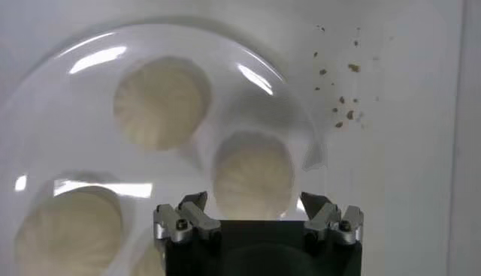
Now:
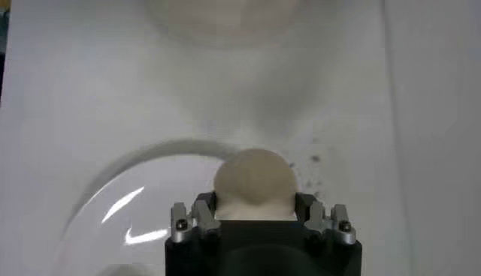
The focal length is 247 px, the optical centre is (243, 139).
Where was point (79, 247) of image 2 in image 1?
[33, 136]
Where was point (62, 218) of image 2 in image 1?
[4, 91]
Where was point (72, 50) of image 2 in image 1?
out of view
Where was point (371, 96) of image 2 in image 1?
out of view
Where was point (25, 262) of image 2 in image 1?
out of view
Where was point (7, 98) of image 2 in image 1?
out of view
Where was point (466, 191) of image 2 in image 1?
out of view
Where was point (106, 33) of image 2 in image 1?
out of view
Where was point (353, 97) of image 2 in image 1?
out of view
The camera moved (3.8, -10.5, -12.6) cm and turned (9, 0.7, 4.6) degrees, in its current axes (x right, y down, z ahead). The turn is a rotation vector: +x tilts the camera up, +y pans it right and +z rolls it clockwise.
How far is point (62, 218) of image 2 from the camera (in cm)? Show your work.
Match in image 1: (4, 91)
Lens distortion: small
With the camera's turn undone = (4, 91) rotated by (-9, -0.7, -4.6) degrees = (-1, 149)
Disparity in y = 149 - 218 = -69 px
Pixels from centre = 149 - 139 = 10 px
Depth = (focal length * move down - pixels from centre * move ahead) / disparity = (247 * (-10.5) - 10 * (-12.6)) / (-69) = (-2593.5 - (-126)) / (-69) = -2467.5 / (-69) = 35.8 cm
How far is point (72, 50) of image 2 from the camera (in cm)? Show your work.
Match in image 1: out of view, so can't triangulate
Depth by eye: about 38.7 cm
